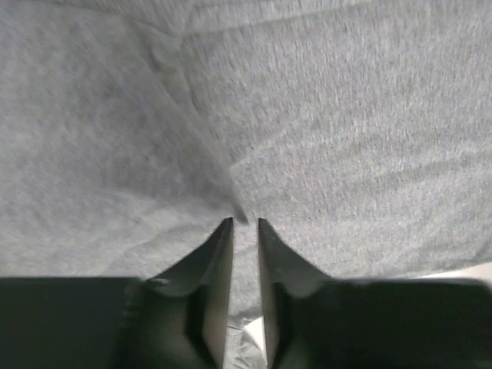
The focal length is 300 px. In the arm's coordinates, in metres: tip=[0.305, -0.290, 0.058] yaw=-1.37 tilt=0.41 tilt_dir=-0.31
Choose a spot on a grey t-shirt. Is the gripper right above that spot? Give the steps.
Grey t-shirt: pixel (330, 119)
Going straight down, the gripper lands at: (228, 184)
Offset right in the picture ≈ 0.060 m
Offset up in the picture ≈ 0.038 m
Picture right, in the arm's axes = (cos(yaw), sin(yaw)) = (cos(-1.37), sin(-1.37)) = (0.199, -0.980)
Picture up, in the arm's axes = (-sin(yaw), cos(yaw)) = (0.980, 0.199)
Move = offset right × picture right + offset up × picture up = 0.060 × (0.199, -0.980) + 0.038 × (0.980, 0.199) = (0.049, -0.051) m
New position = tip + move = (0.305, -0.290) + (0.049, -0.051) = (0.354, -0.341) m
Length of the move = √(0.049² + (-0.051)²) = 0.071 m
Lined up (within 0.02 m)? 0.071 ≥ 0.02, so no
